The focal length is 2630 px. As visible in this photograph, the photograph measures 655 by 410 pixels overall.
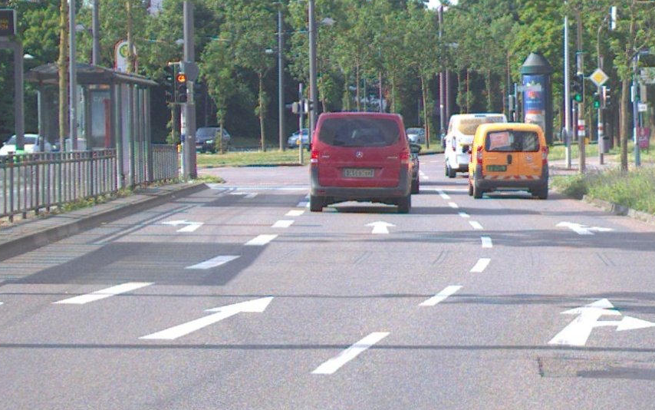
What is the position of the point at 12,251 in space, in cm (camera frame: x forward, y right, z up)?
(3017, -358, -52)

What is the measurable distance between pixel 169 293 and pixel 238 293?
630mm

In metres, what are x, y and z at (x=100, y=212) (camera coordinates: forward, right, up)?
(41.13, -3.53, -0.11)

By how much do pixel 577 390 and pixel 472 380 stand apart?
0.77m

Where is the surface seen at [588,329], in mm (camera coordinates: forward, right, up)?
(19791, 1973, -937)

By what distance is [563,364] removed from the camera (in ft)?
56.9

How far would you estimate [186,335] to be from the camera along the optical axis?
1938 cm

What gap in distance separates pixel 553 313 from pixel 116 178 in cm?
2766

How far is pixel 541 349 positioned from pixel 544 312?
3326 mm

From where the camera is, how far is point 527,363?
56.3ft

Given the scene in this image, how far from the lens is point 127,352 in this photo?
58.4ft

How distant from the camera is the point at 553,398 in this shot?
15.3 meters

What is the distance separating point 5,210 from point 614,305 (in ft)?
46.3

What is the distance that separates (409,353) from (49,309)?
4.81 metres

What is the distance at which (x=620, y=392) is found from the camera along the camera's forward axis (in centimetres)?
1554

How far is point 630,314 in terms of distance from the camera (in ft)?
70.7

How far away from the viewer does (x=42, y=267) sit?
2788 centimetres

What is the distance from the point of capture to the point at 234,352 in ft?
58.8
